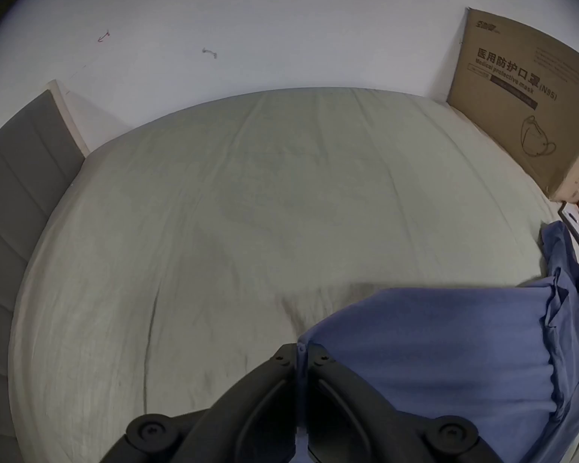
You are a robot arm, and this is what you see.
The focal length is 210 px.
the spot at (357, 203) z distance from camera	0.256 m
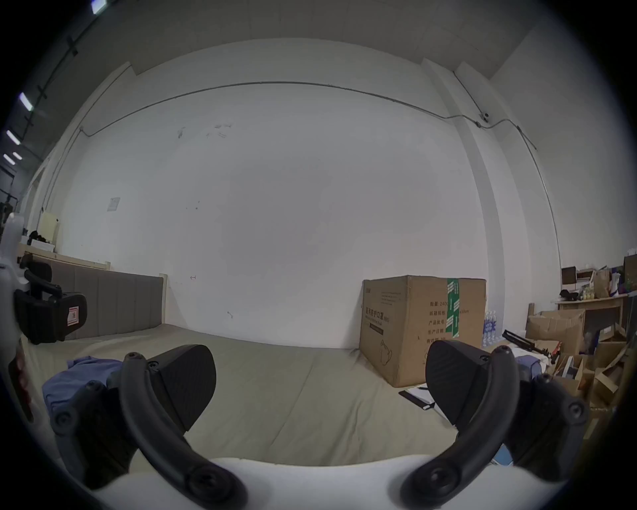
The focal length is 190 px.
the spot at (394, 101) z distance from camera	1.763 m
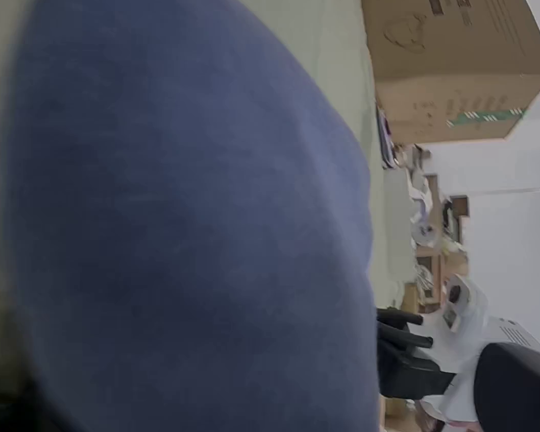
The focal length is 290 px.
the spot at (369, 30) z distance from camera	0.644 m
